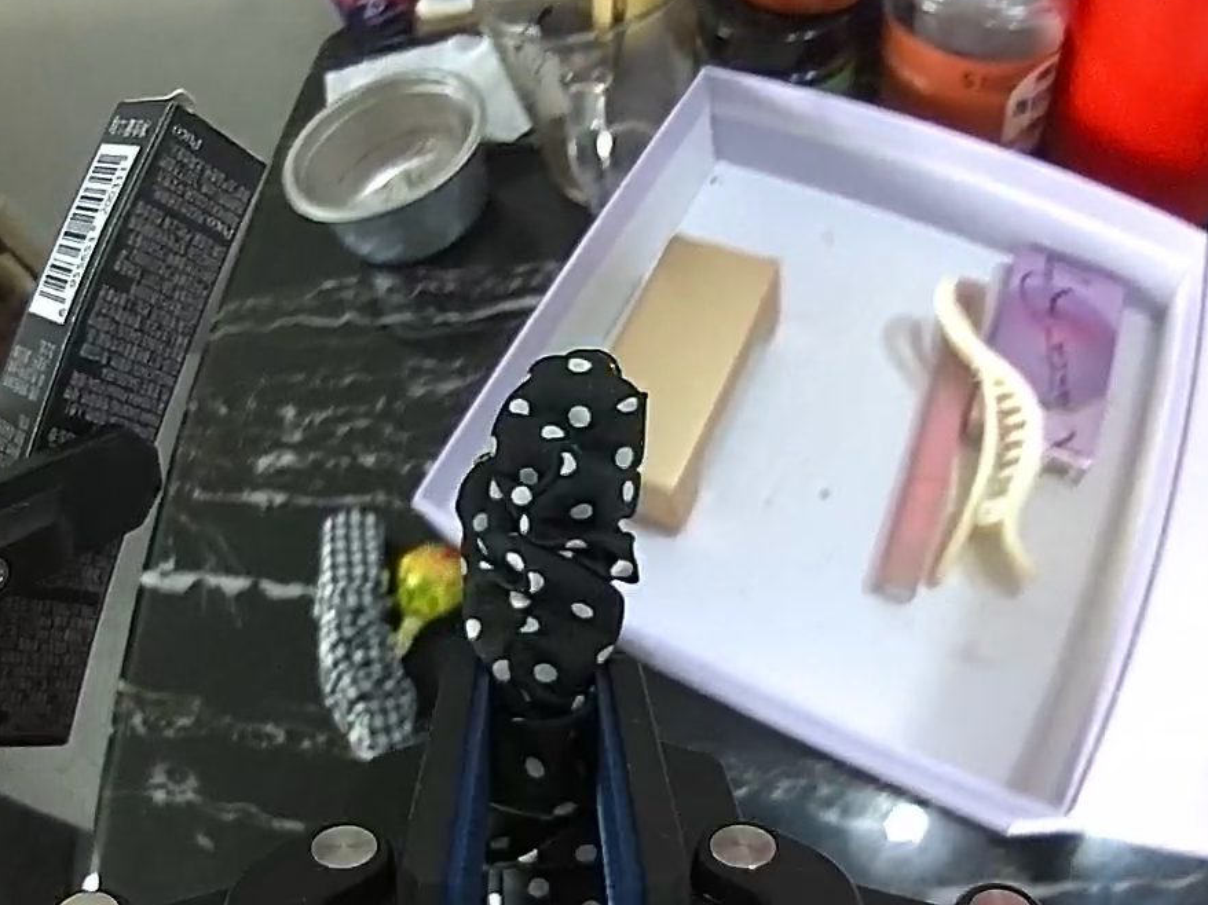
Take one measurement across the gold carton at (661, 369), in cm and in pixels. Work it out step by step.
Real size ≈ 4.7 cm
Opposite edges: (609, 346), (729, 400)
Size in the image = √((729 - 609)² + (400 - 346)²) = 132 px
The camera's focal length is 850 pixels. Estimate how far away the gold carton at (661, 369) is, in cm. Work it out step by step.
Depth = focal length · real size / size in the image = 850 · 4.7 / 132 = 30.3 cm
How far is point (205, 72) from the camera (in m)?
0.574
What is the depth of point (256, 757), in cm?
30.5
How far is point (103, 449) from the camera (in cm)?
12.2
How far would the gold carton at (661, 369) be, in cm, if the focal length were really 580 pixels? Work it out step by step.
Depth = focal length · real size / size in the image = 580 · 4.7 / 132 = 20.7 cm
